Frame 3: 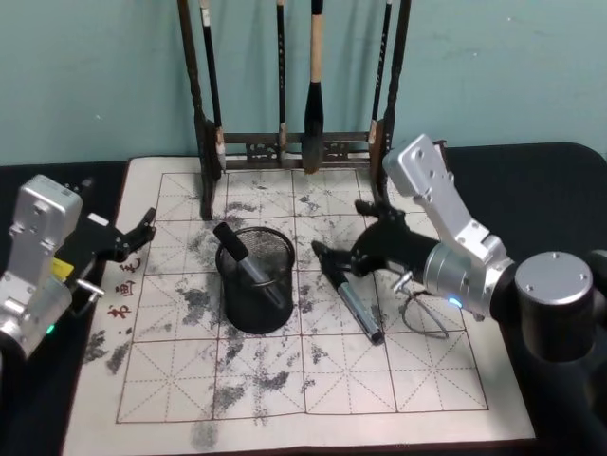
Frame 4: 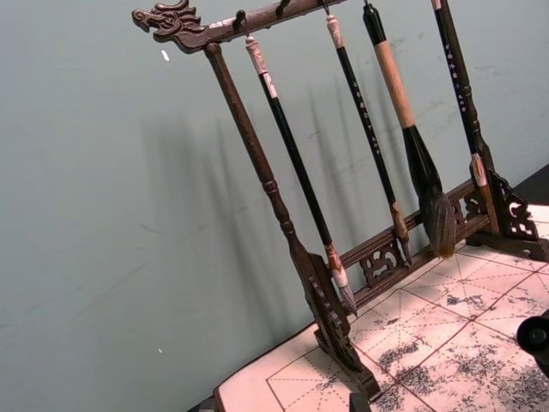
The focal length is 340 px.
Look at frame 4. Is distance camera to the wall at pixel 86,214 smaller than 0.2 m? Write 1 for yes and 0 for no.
0
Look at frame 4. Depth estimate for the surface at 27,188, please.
The estimated depth of the surface at 27,188 from the camera is 0.360 m.
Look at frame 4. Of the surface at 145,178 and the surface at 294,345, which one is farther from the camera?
Of the surface at 294,345 and the surface at 145,178, the one with the larger depth is the surface at 294,345.
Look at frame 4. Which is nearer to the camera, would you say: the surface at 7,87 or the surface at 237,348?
The surface at 7,87 and the surface at 237,348 differ in depth, and the closer of them is the surface at 7,87.
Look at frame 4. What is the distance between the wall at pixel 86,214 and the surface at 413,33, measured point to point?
In the real scene, the wall at pixel 86,214 and the surface at 413,33 are separated by 0.523 m, point to point.
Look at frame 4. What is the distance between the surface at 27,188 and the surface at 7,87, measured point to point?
The segment joining the surface at 27,188 and the surface at 7,87 has a length of 0.104 m.
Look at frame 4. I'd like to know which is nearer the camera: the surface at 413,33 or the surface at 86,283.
Weighing the surface at 413,33 against the surface at 86,283 for camera distance, the nearer is the surface at 86,283.
